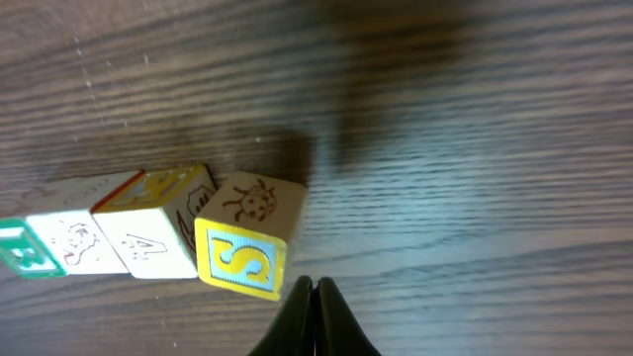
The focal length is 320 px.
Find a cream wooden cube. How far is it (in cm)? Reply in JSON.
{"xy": [249, 219], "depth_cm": 10.0}
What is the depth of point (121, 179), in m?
0.13
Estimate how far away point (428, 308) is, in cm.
14.0
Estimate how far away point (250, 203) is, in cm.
10.6
